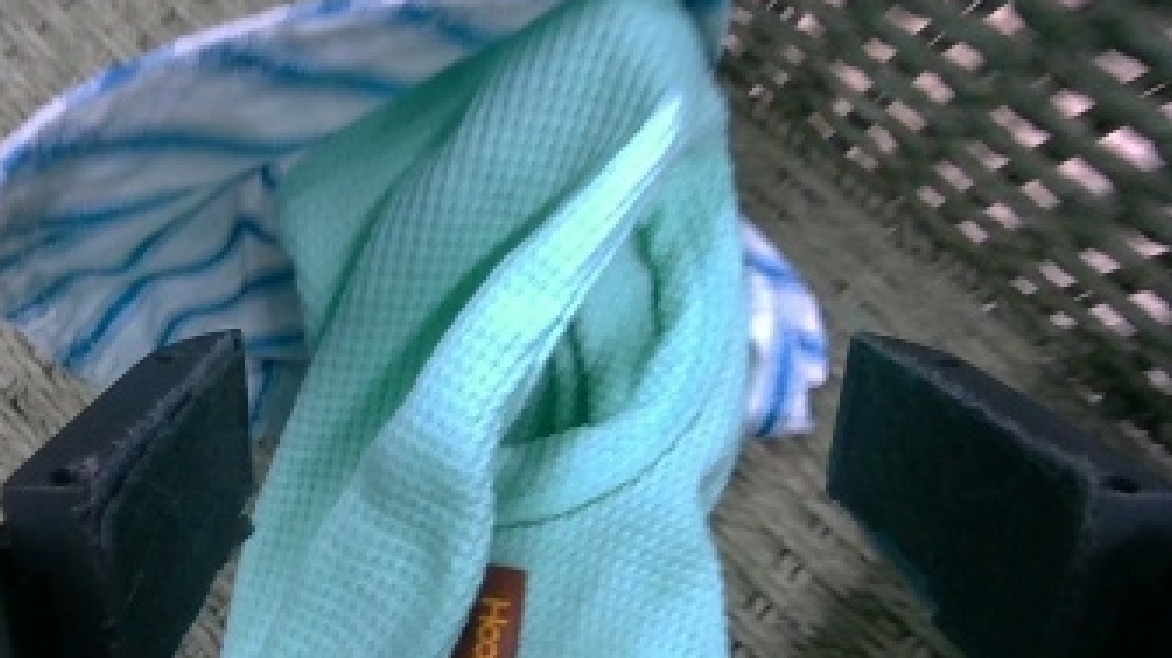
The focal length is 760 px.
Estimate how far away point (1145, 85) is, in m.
0.107
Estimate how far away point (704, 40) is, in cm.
13.4
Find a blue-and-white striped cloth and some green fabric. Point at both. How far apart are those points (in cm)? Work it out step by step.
Blue-and-white striped cloth: at (134, 281), depth ≈ 13.4 cm
Green fabric: at (509, 218), depth ≈ 13.0 cm
Offset across the image ≈ 6.7 cm
Depth offset = 13.4 - 13.0 = 0.4 cm
Straight-line distance = √(offset across the image² + depth offset²) = √(6.7² + 0.4²) = 6.7 cm
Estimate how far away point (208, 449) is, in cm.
8.4
